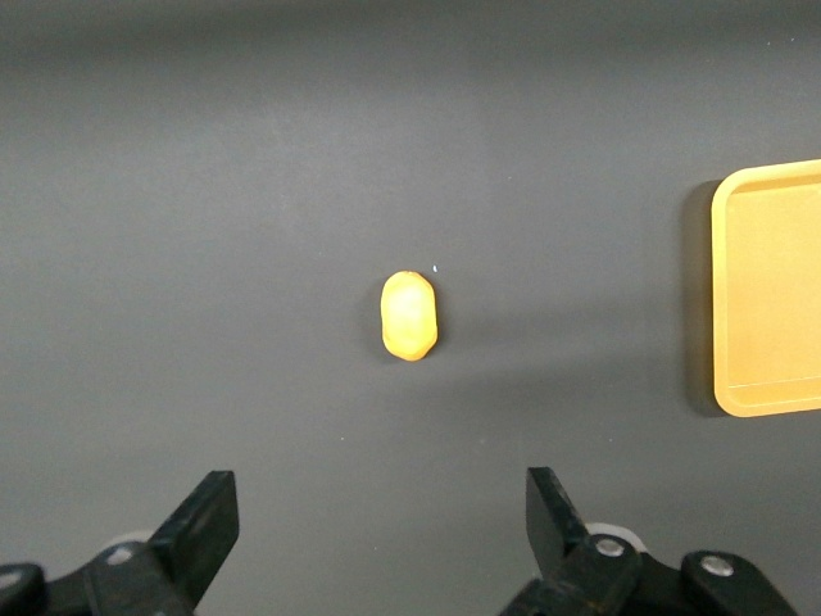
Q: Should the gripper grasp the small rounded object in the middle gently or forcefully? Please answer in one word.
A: Gently
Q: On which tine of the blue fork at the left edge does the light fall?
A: No blue fork is visible.
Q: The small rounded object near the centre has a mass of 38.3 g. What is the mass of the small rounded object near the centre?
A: The small rounded object has a mass of 38.3 g.
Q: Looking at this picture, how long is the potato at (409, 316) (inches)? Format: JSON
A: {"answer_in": 3.6}
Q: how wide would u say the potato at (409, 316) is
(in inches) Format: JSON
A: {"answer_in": 2.2}
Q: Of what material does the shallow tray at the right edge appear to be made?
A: The tray appears to be made of plastic.
